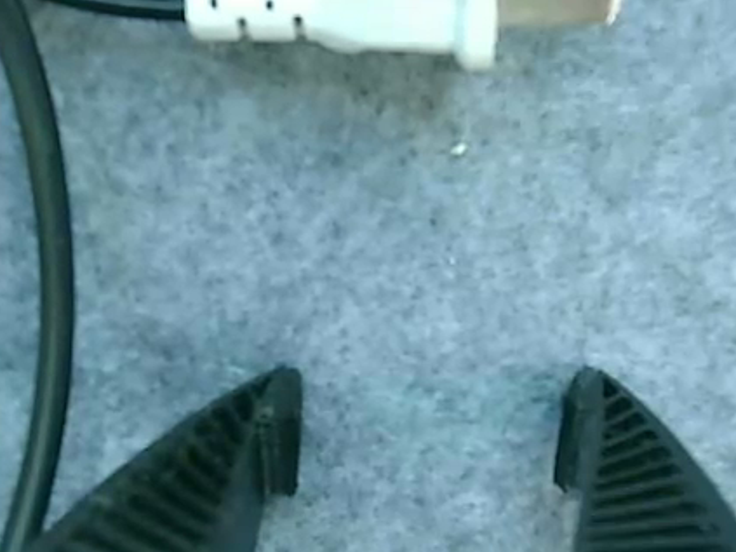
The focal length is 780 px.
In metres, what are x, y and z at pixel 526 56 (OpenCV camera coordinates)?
(0.025, -0.035, 0.124)

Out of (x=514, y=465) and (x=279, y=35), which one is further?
(x=514, y=465)

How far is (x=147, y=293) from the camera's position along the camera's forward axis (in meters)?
0.13

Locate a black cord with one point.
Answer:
[42,204]

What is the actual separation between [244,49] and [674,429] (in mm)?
96

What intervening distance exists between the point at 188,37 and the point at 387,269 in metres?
0.05

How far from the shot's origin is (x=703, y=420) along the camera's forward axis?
0.14 meters

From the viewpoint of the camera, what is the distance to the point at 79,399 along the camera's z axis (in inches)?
5.06

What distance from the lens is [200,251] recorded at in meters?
0.13

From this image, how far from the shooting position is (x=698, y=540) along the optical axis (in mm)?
95

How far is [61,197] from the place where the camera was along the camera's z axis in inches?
4.39

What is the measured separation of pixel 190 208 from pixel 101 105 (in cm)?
2.1

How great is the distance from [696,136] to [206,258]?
0.08 m

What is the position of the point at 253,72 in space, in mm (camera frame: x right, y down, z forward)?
(-18, -32, 121)

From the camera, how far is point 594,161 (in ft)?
0.42

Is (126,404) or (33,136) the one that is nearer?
(33,136)

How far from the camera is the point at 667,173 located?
0.422 feet
